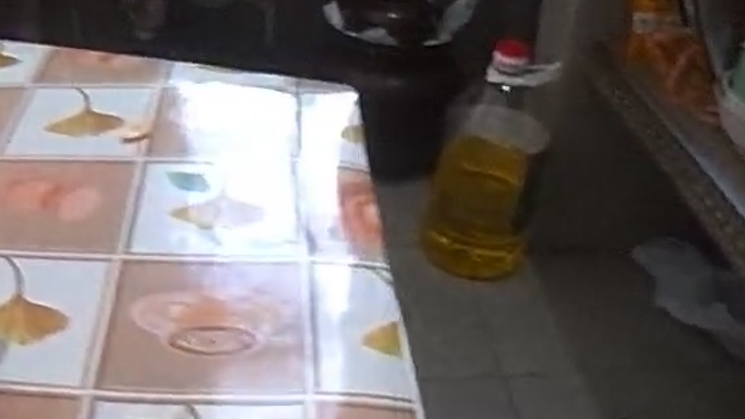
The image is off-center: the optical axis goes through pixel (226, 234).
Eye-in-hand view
Question: Determine the 3D coordinates of the oil bottle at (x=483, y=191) in the camera frame, defined as x right, y down, z forward, and express them in cm.
Answer: [32.6, -4.1, 112.3]

